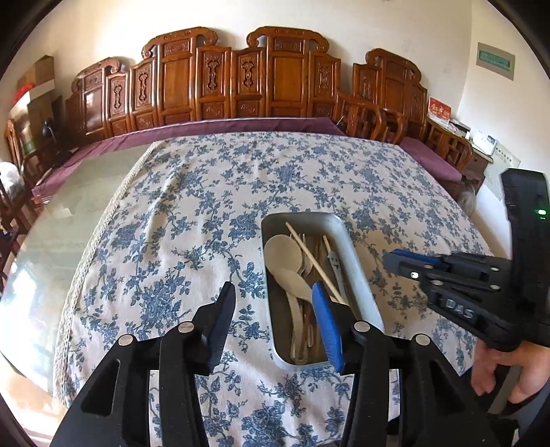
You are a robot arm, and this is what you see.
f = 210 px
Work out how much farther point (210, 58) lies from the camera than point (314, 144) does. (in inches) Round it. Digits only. 12
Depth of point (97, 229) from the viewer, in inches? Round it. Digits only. 13
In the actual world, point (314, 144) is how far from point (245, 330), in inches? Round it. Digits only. 23
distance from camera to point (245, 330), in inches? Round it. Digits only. 9
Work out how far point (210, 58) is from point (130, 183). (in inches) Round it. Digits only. 42
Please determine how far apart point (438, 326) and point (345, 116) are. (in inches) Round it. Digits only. 48
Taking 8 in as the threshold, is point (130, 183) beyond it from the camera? yes
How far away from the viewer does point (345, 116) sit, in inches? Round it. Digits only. 43
